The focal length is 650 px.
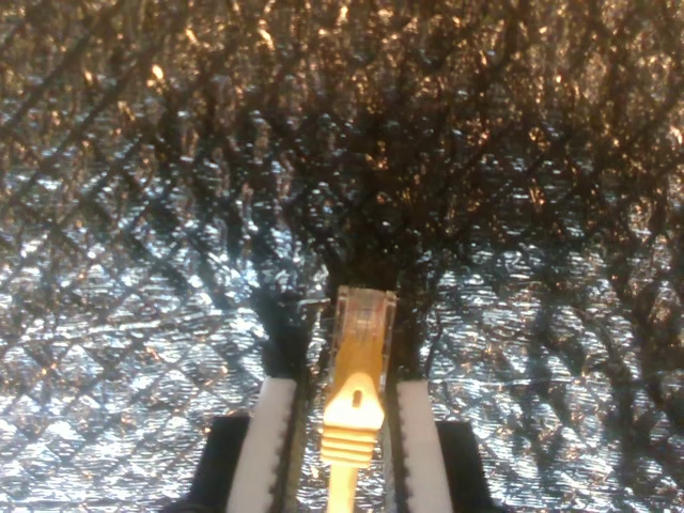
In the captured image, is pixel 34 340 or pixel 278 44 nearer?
pixel 278 44

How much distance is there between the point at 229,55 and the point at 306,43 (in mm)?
13

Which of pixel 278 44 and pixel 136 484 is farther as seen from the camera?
pixel 136 484

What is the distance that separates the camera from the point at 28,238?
0.124 metres

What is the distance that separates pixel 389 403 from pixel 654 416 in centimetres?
6.2

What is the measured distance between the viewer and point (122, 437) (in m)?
0.145

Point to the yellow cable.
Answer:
[353, 410]

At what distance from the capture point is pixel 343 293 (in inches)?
5.12

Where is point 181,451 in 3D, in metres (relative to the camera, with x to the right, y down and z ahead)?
(-0.038, 0.045, 0.148)

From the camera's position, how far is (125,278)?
0.128m

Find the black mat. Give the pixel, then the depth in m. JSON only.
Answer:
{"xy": [161, 214], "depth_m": 0.123}

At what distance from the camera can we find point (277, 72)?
4.46 inches

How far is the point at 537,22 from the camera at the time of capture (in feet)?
0.369

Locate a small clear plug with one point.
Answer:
(363, 322)

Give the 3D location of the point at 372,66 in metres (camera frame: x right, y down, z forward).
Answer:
(0.004, -0.032, 0.113)

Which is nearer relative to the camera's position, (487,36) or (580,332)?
(487,36)

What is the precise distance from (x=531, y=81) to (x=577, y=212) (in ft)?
0.089

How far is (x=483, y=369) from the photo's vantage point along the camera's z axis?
14.0 centimetres

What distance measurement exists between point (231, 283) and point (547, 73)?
71 mm

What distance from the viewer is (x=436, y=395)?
0.469ft
